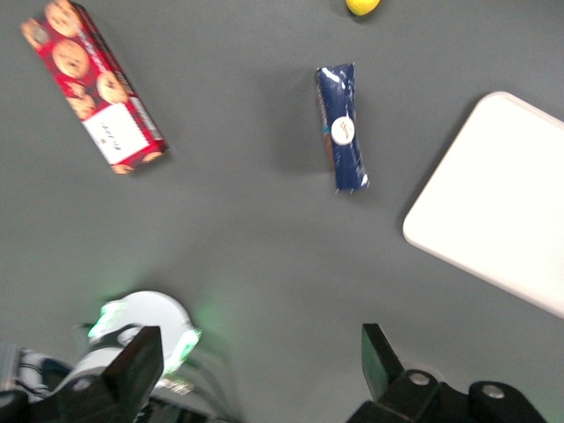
How far is the point at column 270, row 254 from where the picture was taken?
Answer: 21.8 inches
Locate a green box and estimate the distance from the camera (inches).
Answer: No green box in view
